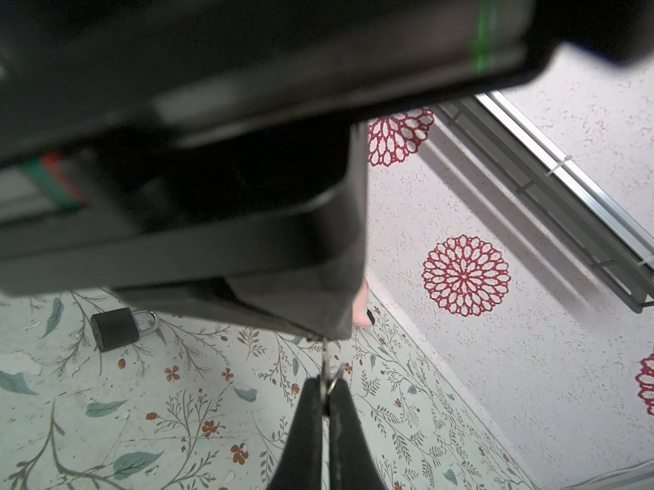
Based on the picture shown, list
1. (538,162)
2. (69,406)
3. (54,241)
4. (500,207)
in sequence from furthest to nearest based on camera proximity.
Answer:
(500,207)
(538,162)
(69,406)
(54,241)

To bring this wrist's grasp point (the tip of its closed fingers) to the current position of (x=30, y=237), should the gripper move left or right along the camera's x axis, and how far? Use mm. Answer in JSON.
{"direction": "left", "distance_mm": 41}

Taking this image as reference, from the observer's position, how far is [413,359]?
569 mm

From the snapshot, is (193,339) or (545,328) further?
(545,328)

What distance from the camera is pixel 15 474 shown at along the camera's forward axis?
17.1 cm

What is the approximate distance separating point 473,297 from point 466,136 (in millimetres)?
324

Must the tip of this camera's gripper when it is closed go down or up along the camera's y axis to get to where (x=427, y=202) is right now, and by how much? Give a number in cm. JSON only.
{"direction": "up", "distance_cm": 13.6}

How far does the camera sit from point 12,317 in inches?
8.36

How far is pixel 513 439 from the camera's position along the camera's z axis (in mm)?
622

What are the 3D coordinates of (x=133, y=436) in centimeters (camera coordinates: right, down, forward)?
(-15.0, 13.9, 21.6)

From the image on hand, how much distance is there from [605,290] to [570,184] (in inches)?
7.96

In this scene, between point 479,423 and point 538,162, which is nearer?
point 538,162

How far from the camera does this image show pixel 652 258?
1.448 ft

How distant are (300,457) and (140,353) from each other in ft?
0.847

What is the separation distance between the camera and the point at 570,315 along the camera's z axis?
1.746 ft

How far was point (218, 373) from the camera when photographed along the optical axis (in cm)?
29.0

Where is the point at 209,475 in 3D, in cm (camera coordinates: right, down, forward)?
(-9.8, 18.0, 23.3)

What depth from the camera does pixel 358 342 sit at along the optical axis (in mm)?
482

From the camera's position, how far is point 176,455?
22.6 centimetres

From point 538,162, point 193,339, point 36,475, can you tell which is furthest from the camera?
point 538,162

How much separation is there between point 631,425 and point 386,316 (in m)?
0.486

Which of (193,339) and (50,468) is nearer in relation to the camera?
(50,468)

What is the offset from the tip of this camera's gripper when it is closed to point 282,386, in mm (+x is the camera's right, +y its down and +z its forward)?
(-52, 109, 234)

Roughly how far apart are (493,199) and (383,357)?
36.3cm

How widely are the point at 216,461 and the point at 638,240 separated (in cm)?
66.5

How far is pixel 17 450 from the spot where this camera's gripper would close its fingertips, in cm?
22.4

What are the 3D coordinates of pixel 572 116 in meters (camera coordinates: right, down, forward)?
(0.429, -0.210, 0.473)
